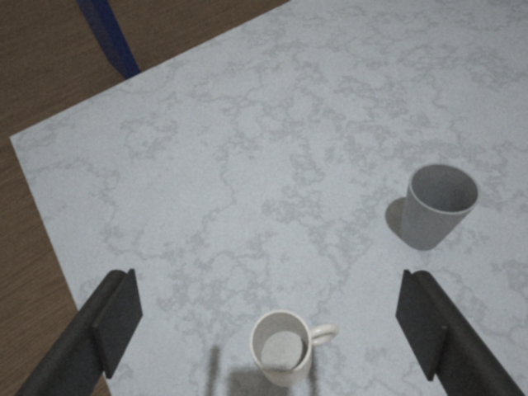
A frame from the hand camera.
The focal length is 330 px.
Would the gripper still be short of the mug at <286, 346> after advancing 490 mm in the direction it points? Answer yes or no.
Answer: no
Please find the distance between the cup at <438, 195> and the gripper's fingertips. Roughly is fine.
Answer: roughly 421 mm
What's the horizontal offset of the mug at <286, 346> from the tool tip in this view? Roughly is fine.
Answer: 25 mm to the right
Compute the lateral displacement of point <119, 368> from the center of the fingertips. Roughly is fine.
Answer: 193 mm to the left
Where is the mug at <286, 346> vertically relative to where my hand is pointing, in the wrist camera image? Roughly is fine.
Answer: 258 mm down
